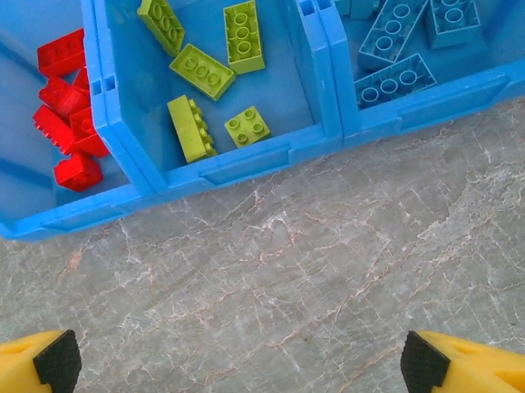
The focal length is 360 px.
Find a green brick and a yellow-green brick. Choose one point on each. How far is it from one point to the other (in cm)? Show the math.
Green brick: at (208, 74), depth ≈ 34.2 cm
Yellow-green brick: at (191, 127), depth ≈ 31.4 cm
Difference in the image plane ≈ 5.9 cm
Depth difference = 34.2 − 31.4 = 2.8 cm
Distance = √(difference in the image plane² + depth difference²) = √(5.9² + 2.8²) = 6.5 cm
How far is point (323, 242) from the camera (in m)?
0.300
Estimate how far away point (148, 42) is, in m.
0.333
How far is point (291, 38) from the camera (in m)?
0.318
